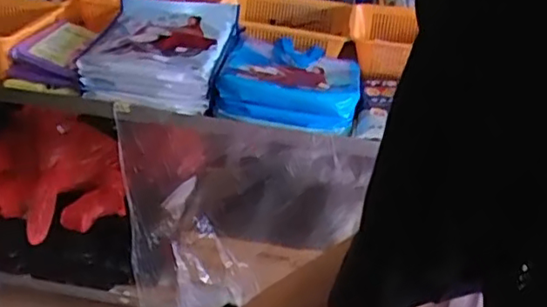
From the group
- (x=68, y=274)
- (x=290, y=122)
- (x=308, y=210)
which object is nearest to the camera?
(x=290, y=122)

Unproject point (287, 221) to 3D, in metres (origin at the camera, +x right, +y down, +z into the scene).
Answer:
(0.029, 0.147, 1.313)

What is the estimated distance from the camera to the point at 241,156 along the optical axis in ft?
5.78

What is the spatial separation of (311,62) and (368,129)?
0.860 ft

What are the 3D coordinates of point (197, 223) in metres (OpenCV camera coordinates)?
(-0.172, 0.157, 1.375)

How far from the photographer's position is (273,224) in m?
1.30

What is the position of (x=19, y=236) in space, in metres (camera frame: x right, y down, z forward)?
(-0.623, 0.205, 1.497)

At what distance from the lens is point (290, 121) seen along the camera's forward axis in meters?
1.21

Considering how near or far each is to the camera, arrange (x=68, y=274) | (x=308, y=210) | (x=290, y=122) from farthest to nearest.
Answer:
(x=68, y=274), (x=308, y=210), (x=290, y=122)

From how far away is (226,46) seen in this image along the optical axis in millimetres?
1332

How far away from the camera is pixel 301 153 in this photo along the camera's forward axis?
1.25m

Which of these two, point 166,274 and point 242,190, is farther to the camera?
point 166,274

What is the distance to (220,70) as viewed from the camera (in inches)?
49.51

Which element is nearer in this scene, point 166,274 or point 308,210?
point 308,210

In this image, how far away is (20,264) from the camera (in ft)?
4.82

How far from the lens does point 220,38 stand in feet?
4.38

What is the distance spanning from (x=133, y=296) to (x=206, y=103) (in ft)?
1.81

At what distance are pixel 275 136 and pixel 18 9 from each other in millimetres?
676

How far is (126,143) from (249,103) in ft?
1.11

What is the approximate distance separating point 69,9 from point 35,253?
0.59 meters

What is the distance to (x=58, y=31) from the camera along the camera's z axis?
1.32 meters

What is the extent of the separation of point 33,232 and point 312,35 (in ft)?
2.77
